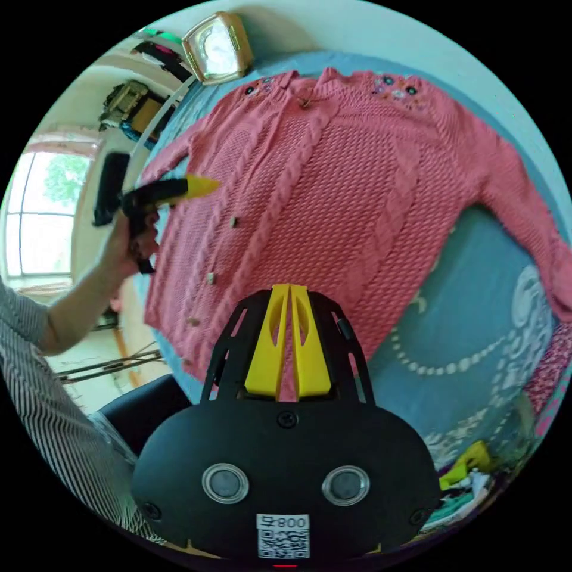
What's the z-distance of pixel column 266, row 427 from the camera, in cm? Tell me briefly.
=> Pixel column 266, row 427 has a depth from the camera of 4.2 cm.
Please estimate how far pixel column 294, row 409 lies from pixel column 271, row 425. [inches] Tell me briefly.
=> The straight-line distance between pixel column 294, row 409 and pixel column 271, row 425 is 0.4 in.
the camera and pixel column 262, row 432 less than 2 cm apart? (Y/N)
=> N
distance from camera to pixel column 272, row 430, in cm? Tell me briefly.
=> In this image, the depth of pixel column 272, row 430 is roughly 4.1 cm.
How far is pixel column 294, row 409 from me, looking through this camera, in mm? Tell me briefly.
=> The range from the camera to pixel column 294, row 409 is 48 mm.
